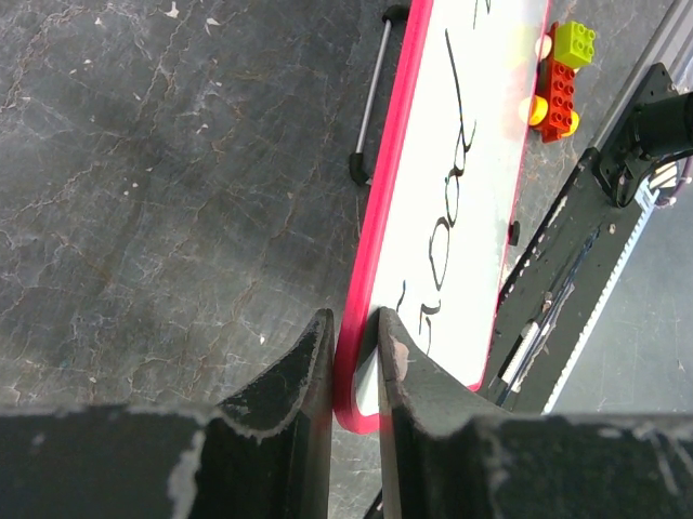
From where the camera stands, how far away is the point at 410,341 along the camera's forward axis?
11.4cm

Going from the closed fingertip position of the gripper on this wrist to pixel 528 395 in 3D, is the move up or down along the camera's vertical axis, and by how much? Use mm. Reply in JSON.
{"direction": "down", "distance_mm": 116}

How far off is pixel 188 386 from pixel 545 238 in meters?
0.364

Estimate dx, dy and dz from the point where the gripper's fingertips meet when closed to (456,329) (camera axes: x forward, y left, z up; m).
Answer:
(0.091, -0.054, -0.017)

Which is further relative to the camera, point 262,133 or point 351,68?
point 351,68

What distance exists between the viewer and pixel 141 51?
0.983 feet

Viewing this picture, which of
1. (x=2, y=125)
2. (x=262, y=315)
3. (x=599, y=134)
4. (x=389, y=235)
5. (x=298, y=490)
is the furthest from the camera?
(x=599, y=134)

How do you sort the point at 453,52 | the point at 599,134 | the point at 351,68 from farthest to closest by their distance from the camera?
the point at 599,134
the point at 351,68
the point at 453,52

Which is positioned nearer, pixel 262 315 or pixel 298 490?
pixel 298 490

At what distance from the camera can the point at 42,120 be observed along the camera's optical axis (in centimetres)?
27.5

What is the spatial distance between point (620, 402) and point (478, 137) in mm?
455

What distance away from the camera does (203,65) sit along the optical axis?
0.318 meters

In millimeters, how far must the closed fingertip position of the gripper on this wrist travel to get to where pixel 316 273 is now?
208

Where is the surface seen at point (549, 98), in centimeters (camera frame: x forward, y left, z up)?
(44.3, -19.6, 15.5)

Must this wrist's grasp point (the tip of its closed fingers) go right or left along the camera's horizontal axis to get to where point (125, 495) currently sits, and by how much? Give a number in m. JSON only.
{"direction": "left", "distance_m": 0.018}

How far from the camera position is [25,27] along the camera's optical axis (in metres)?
0.272

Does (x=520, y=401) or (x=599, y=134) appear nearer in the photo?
(x=520, y=401)

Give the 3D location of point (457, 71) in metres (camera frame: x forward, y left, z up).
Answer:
(0.181, -0.043, 0.073)

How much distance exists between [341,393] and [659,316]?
0.594 meters

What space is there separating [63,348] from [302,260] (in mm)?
161

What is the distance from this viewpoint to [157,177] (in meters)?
0.304

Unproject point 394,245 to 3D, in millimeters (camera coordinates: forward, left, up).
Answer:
(144, -15, 4)

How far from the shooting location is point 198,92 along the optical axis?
316 millimetres

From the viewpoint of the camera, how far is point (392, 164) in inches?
5.46

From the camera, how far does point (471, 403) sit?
0.077 m

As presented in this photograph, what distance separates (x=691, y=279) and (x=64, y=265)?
709 mm

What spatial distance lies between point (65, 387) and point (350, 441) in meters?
0.202
